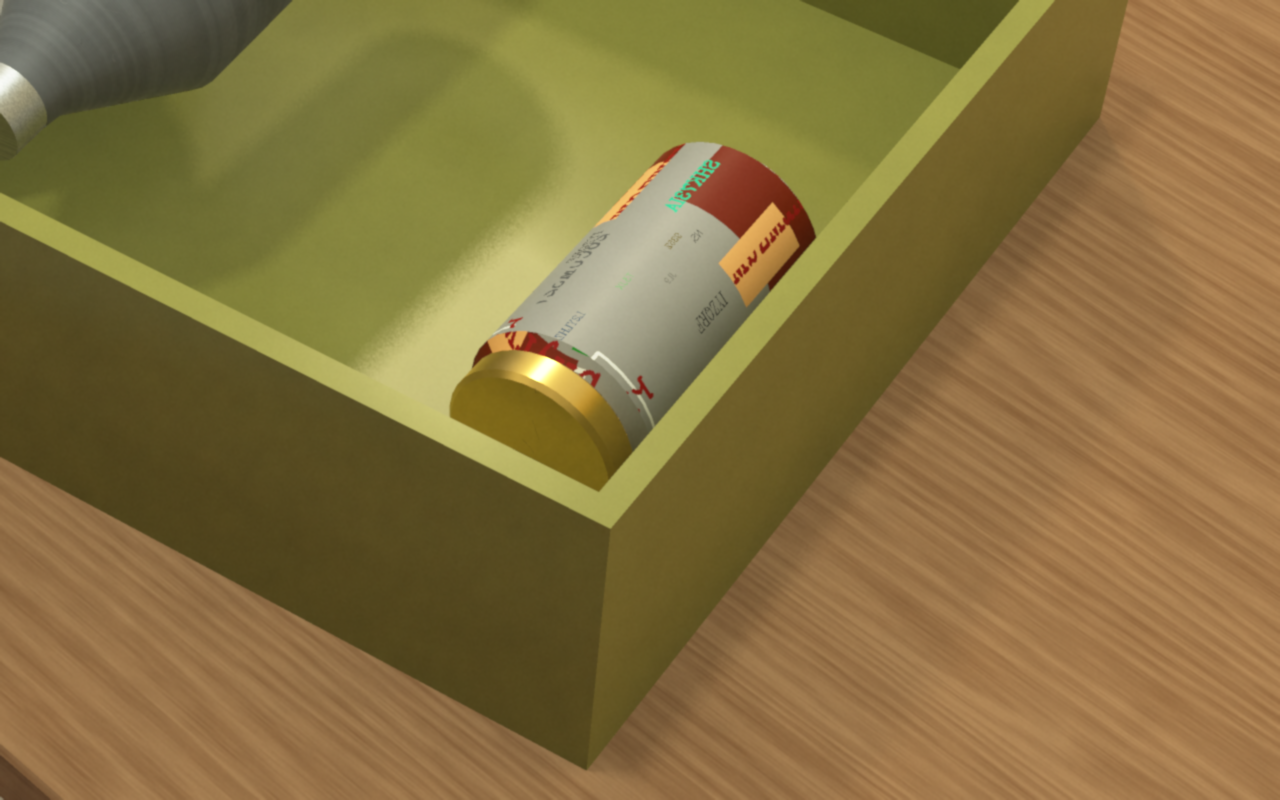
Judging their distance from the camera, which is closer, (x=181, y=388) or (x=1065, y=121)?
(x=181, y=388)

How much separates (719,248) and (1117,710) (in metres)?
0.210

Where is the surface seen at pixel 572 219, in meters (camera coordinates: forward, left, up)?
(1.153, 0.026, 0.070)

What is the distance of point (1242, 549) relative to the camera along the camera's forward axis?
106.3 centimetres

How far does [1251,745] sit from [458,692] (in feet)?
0.874

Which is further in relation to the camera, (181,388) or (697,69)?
(697,69)

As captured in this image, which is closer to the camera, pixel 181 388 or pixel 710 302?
pixel 181 388

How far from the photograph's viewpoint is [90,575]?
3.335 ft

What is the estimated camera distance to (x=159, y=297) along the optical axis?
0.942m

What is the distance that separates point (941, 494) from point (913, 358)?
6.8 cm

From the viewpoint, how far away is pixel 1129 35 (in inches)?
49.64

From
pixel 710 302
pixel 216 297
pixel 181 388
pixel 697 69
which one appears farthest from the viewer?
pixel 697 69

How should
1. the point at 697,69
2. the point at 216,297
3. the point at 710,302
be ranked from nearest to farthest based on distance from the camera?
the point at 710,302 < the point at 216,297 < the point at 697,69

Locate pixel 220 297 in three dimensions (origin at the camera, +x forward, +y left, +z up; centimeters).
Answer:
(110.9, 15.6, 3.8)

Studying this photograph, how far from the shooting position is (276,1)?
1.050 metres

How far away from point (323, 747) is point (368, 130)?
0.301 meters

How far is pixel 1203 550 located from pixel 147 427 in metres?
0.373

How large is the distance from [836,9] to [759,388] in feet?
1.086

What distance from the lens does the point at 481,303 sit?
1117mm

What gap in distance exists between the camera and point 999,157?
1106 mm

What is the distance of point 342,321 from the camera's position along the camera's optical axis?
3.626 feet

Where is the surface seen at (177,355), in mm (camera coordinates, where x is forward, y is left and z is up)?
(954, 148, 14)

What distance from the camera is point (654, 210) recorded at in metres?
1.053
